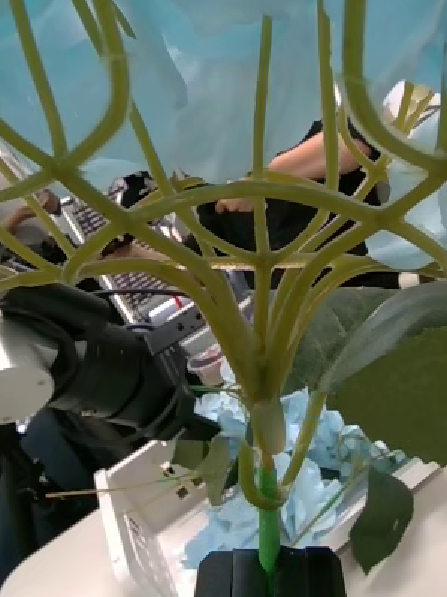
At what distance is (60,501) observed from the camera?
3.701ft

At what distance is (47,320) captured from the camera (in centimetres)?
48.9

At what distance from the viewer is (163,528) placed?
0.800 metres

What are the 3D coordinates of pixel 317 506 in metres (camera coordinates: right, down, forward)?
(0.096, 0.210, 0.598)

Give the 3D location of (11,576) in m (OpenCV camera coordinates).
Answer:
(-0.319, 0.419, 0.917)

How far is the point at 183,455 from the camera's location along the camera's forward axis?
802mm

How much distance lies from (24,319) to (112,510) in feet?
1.007

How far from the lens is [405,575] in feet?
1.816

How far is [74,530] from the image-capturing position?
94.5 centimetres

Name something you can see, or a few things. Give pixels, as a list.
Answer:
- blue flower (262, 302)

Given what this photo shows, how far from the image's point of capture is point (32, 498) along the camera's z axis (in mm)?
1143

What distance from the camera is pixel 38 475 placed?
1158 millimetres
